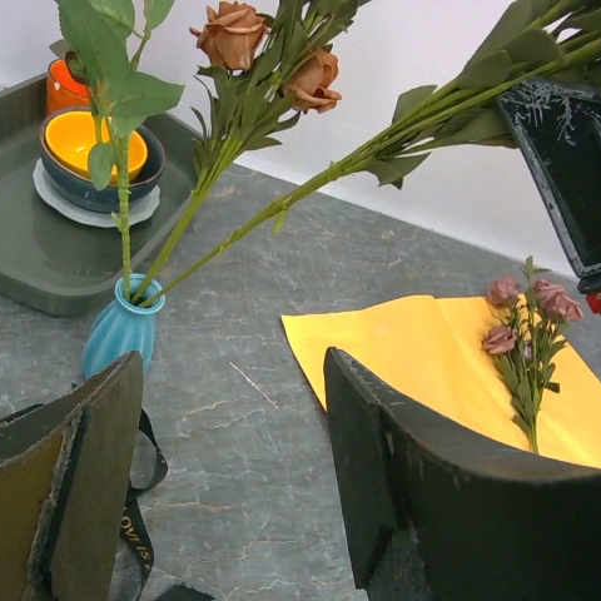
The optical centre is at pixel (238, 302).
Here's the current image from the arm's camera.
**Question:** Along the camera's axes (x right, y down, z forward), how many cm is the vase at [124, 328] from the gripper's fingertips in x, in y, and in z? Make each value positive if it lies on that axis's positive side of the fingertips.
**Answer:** -8.7, 0.2, 23.2

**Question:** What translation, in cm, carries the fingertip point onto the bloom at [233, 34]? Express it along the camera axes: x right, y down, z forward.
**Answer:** -0.2, -18.7, 15.6

